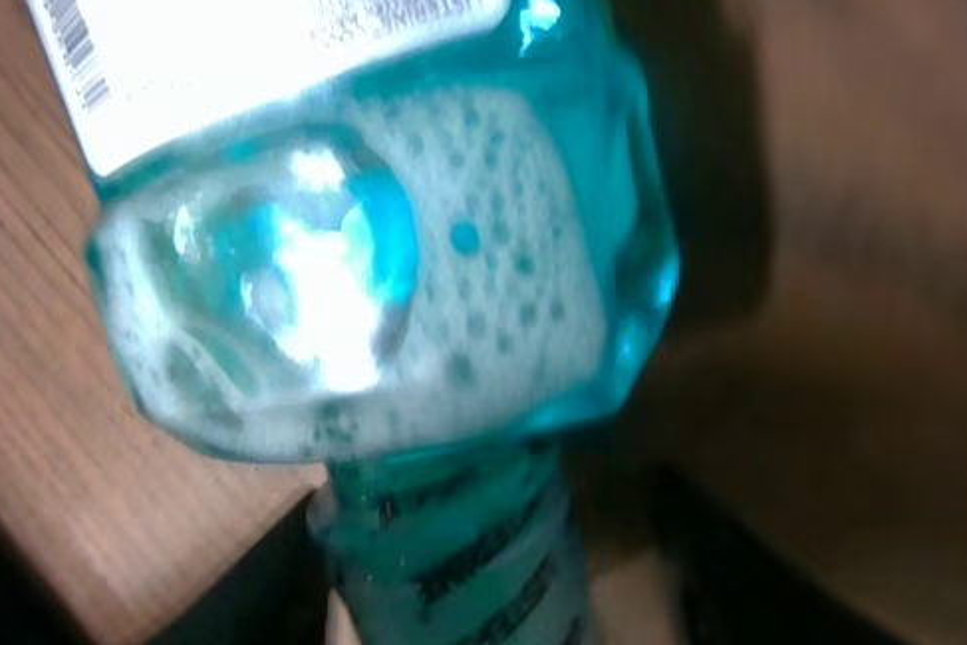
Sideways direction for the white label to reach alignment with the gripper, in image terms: right.
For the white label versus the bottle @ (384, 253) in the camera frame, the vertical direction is up.
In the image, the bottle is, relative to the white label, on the right.
